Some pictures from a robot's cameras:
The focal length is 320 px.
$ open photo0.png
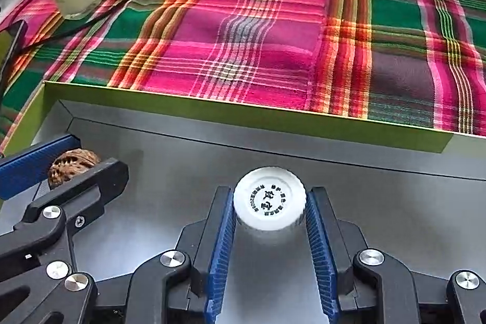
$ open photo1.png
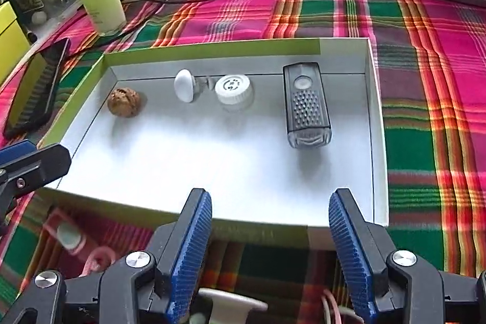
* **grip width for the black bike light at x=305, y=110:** 1.0 inches
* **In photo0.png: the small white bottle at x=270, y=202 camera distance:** 4.5 inches
